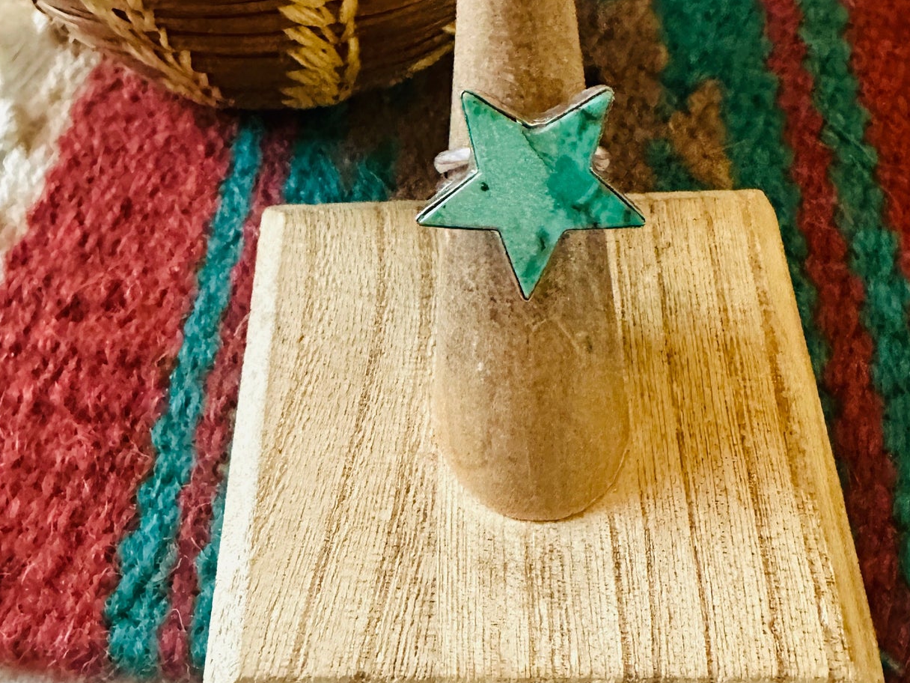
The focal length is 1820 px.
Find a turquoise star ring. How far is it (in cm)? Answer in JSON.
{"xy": [530, 180], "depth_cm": 19.5}
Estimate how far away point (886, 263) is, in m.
0.27
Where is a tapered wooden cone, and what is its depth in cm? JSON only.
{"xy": [526, 67], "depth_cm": 19.9}
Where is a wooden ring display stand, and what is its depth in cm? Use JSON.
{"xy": [536, 433], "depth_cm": 21.1}
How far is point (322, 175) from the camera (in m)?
0.28
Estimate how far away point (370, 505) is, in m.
0.22
